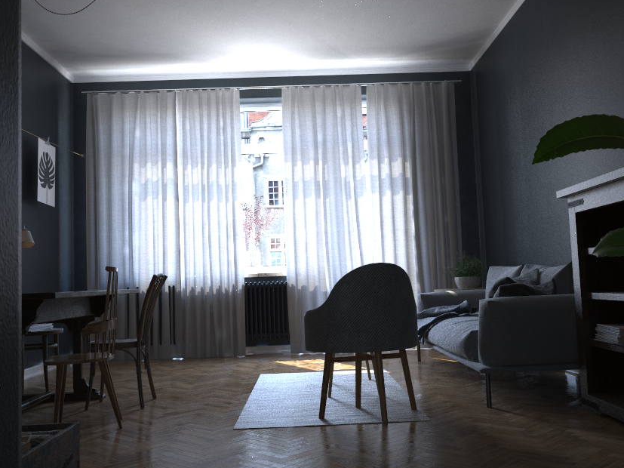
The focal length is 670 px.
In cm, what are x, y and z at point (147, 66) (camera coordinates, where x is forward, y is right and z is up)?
(689, -169, 173)

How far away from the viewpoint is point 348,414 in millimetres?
3645

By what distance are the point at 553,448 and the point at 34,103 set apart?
5337mm

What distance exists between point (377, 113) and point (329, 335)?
396 centimetres

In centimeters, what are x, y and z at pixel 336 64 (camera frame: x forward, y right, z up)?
(704, 26, 179)

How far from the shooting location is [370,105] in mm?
7027

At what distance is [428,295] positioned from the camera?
5.72 metres

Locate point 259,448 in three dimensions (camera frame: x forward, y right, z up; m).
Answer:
(2.98, -0.23, -0.95)

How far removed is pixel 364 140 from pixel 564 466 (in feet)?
17.3

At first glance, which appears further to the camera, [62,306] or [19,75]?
[62,306]

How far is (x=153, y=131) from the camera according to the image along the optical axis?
6.99 m

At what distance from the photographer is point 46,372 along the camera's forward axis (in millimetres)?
4800

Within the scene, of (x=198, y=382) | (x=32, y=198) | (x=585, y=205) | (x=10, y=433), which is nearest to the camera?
(x=10, y=433)

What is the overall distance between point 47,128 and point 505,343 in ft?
15.9

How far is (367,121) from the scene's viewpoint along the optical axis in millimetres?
7026

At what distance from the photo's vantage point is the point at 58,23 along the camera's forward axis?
18.8 feet

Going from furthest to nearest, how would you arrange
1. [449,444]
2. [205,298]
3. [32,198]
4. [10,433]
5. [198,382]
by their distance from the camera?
[205,298] → [32,198] → [198,382] → [449,444] → [10,433]

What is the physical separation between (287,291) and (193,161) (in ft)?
5.42

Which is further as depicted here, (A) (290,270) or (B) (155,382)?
(A) (290,270)

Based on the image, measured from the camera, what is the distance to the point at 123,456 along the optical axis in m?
2.95

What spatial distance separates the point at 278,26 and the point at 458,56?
2.07 metres

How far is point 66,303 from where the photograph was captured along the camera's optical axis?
4.02m

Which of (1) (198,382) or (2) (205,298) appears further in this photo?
(2) (205,298)
